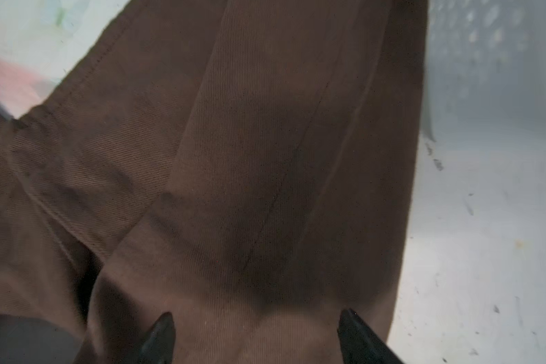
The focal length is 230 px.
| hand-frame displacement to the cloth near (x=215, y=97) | Left 21 mm, then up 68 mm, then forward 95 mm |
